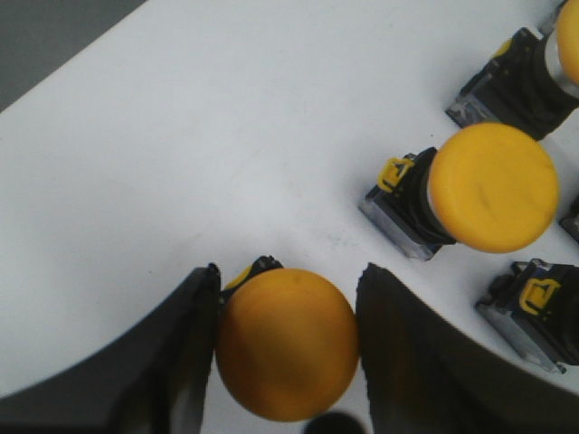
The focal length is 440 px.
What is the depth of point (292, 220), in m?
0.195
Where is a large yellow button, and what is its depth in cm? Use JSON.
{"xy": [493, 185], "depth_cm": 12.8}
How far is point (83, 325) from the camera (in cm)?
17.8
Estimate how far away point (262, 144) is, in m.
0.197
